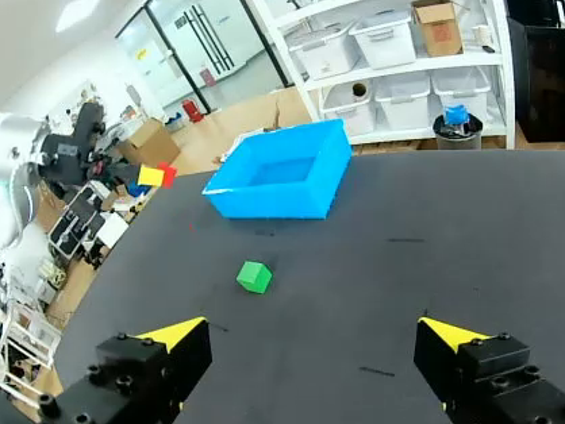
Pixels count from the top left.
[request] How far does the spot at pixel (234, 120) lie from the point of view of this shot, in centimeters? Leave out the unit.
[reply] 332.2
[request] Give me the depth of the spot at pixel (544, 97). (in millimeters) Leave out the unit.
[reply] 925
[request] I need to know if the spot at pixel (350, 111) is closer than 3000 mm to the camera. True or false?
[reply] true
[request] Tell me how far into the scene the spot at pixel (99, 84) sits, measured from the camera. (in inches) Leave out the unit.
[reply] 143.0
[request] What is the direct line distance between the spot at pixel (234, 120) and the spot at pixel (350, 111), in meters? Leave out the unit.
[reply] 2.115
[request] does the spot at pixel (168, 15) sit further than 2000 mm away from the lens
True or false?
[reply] true
